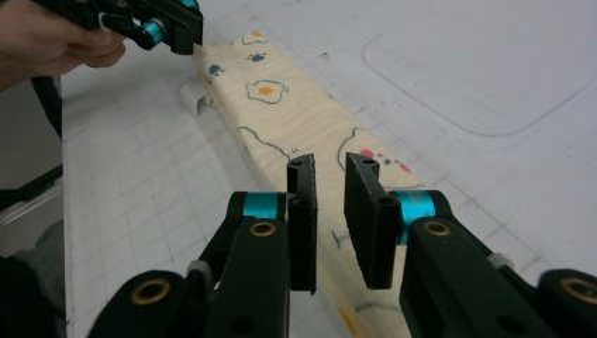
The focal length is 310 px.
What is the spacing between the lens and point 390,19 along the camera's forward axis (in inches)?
11.04

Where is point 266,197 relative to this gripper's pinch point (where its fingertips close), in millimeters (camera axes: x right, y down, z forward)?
(-17, 1, -31)

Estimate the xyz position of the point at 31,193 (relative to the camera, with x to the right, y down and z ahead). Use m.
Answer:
(-1.121, 0.106, 1.277)

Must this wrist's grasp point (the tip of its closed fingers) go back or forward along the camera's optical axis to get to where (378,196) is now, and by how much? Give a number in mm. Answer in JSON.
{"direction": "back", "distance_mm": 37}

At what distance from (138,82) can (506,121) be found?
34.4 cm

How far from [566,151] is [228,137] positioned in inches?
8.64

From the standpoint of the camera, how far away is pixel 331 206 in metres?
0.156

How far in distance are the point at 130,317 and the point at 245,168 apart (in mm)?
178

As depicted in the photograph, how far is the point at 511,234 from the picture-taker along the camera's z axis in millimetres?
151

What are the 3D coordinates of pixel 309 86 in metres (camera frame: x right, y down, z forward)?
(0.008, -0.060, 0.224)

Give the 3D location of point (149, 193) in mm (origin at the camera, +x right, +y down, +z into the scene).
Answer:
(-113, 19, 234)

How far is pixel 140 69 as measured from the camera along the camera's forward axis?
0.351m

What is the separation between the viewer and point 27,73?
26.9 centimetres

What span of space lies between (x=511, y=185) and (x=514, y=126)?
43 millimetres

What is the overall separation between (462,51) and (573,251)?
15.8 centimetres

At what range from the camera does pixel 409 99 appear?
21.9cm

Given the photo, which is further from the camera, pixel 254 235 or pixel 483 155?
pixel 483 155

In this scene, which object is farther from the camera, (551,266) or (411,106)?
(411,106)

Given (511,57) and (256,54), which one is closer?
(511,57)

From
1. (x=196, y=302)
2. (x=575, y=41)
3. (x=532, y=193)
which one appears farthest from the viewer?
(x=575, y=41)

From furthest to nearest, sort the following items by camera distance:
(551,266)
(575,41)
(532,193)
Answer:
(575,41), (532,193), (551,266)

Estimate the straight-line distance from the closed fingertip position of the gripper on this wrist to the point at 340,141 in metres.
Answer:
0.078

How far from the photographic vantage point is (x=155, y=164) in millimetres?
252

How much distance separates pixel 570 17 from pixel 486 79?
0.280 ft

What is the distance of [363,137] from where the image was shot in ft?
0.603

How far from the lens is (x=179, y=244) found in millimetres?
200

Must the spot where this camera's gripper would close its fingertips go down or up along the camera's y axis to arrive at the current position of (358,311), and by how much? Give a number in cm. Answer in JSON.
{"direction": "down", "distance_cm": 4.7}
